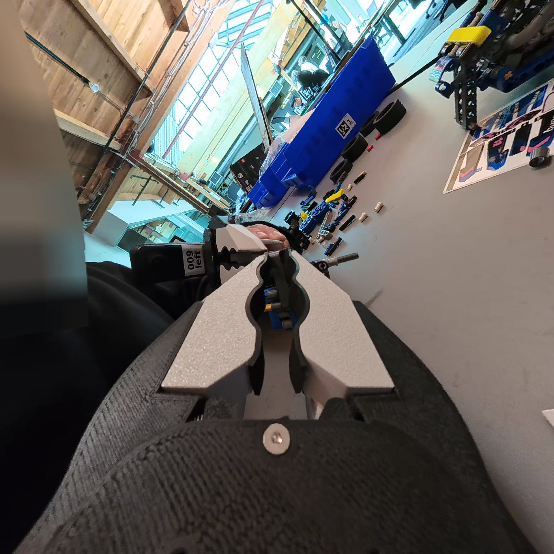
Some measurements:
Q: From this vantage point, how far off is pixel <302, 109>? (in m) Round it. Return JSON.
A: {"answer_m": 4.59}
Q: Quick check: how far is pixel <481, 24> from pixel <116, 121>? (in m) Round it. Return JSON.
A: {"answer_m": 5.86}
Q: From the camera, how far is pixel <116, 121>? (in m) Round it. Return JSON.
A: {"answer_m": 4.31}
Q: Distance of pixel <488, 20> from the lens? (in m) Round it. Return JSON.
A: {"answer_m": 0.15}
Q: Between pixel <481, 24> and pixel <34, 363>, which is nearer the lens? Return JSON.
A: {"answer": "pixel <481, 24>"}
